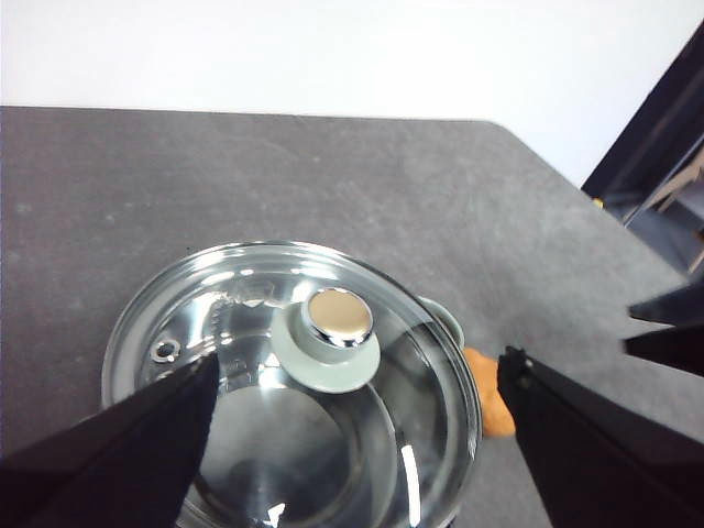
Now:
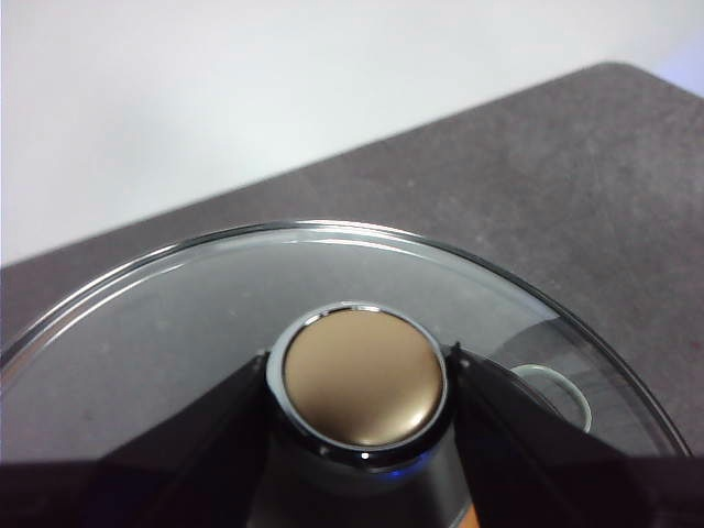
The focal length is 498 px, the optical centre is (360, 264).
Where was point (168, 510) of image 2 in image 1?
on the gripper
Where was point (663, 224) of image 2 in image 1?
[516, 248]
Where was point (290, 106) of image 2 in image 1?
[218, 45]
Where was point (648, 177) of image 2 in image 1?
[509, 212]
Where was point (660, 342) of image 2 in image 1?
[503, 332]
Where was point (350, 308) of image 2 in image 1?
moved
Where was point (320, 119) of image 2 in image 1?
[243, 71]
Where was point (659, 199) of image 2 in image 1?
[515, 230]
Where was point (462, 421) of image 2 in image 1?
on the gripper
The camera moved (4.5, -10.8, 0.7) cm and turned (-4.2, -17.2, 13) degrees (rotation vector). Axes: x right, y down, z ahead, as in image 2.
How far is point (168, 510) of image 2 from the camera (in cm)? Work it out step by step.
Match in image 1: it moves with the camera, so can't triangulate
Depth ≈ 7.2 cm
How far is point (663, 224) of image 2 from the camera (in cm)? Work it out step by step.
Match in image 1: (516, 248)
Lens distortion: small
Without the rotation = (516, 248) rotated by (4.2, 17.2, -13) degrees = (690, 146)
Disparity in y = 146 - 224 = -78 px
Pixels from centre = 146 - 264 = -118 px
Depth = (focal length × move down - pixels from centre × move ahead) / disparity = (498 × (-10.8) - (-118) × 0.7) / (-78) = (-5378.4 - (-82.6)) / (-78) = -5295.8 / (-78) = 67.9 cm
